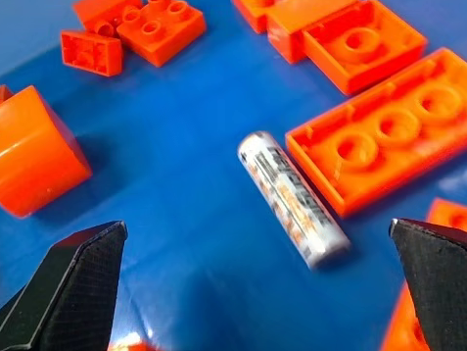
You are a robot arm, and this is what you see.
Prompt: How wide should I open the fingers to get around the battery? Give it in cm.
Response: 1.4

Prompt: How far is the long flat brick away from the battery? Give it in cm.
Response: 4.5

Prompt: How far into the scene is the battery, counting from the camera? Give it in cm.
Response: 12.0

